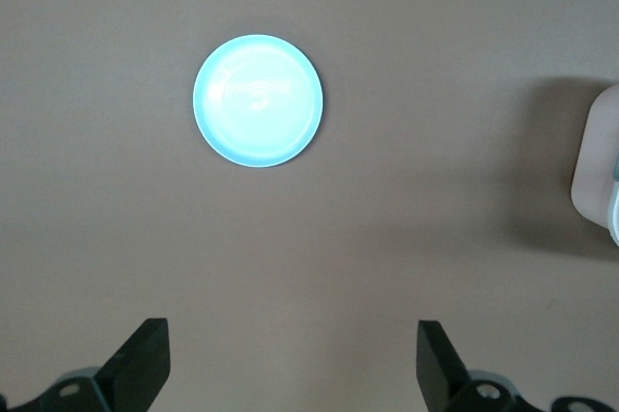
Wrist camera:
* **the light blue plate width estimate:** 18.3 cm.
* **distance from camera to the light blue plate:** 60.8 cm.
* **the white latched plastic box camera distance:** 47.0 cm.
